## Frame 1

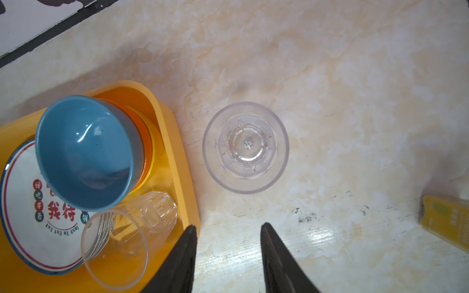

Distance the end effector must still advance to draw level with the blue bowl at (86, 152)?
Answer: About 4.7 inches
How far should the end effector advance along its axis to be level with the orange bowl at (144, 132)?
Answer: About 4.6 inches
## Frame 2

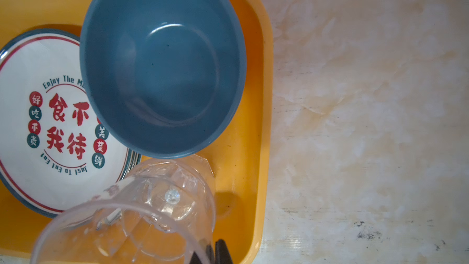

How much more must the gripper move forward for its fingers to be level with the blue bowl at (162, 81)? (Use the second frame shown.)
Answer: About 4.1 inches
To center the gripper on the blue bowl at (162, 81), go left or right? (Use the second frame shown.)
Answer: Left
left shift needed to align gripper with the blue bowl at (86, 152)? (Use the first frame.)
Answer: Yes
